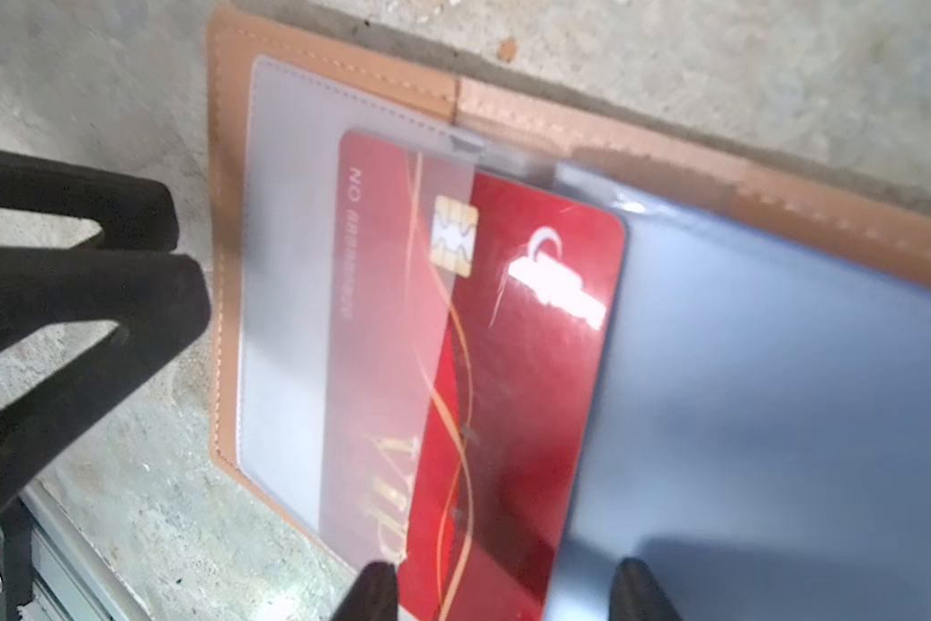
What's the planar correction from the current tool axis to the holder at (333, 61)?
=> 28 millimetres left and 66 millimetres up.
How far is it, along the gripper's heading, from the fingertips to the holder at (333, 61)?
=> 52 millimetres forward.
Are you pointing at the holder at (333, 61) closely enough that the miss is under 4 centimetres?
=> no
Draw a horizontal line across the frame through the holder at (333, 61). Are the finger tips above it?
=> No.
